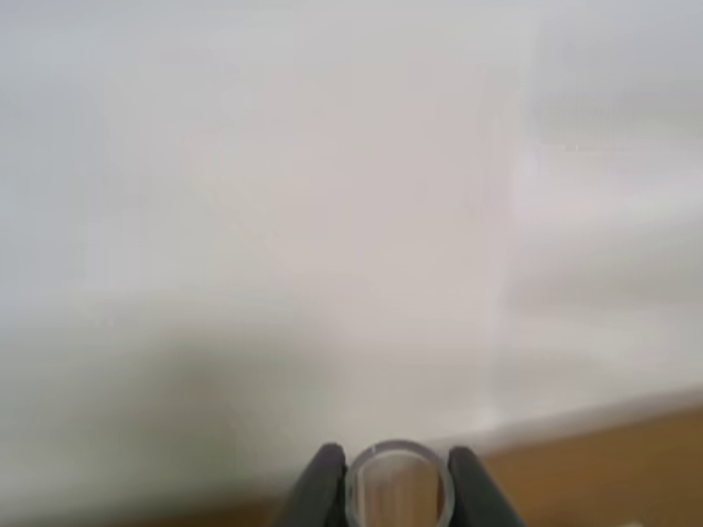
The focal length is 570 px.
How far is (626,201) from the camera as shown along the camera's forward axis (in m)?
0.363

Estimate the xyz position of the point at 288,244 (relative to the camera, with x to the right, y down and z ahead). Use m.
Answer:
(-0.037, -0.011, 0.343)

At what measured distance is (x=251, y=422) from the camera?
0.433 m

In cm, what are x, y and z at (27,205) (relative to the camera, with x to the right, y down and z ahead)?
(-16.5, -3.0, 30.4)

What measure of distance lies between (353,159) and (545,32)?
0.397ft

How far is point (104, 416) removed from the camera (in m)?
0.406

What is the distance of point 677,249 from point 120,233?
0.370 m

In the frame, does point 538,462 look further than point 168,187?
Yes

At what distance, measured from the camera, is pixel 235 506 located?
0.467 meters

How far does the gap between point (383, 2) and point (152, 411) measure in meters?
0.308

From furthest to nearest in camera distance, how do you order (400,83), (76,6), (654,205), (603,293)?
(603,293)
(654,205)
(400,83)
(76,6)

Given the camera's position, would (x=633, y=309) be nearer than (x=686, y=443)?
Yes

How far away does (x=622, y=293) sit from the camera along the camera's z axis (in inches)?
16.37

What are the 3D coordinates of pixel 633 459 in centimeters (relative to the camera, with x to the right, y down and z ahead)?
(24.3, 16.9, 47.0)

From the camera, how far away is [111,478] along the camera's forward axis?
449 mm

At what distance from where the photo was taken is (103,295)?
13.54 inches

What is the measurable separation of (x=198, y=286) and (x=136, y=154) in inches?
3.49

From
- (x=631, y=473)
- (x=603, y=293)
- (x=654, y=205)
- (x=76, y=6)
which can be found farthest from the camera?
(x=631, y=473)

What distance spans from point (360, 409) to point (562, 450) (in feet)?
0.619

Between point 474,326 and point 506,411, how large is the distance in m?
0.115

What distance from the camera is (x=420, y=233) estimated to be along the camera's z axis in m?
0.354

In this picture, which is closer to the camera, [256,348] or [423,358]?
[256,348]

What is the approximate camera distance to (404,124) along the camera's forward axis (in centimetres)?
30.9
